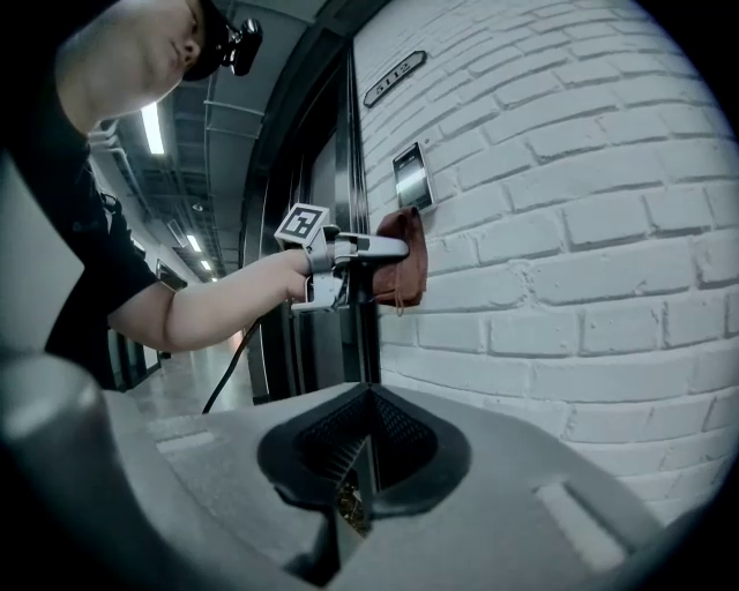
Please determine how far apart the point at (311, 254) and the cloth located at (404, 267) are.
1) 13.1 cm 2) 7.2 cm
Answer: 1) 13.1 cm
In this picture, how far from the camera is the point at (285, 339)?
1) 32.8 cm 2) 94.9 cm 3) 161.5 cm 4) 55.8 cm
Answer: 3) 161.5 cm
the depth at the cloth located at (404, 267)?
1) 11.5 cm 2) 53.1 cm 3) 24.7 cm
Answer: 3) 24.7 cm
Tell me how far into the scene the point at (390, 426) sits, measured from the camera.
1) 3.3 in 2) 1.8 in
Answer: 1) 3.3 in
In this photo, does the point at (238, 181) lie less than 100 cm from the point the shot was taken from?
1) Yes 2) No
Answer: 2) No
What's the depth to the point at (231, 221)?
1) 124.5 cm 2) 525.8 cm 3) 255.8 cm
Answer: 3) 255.8 cm
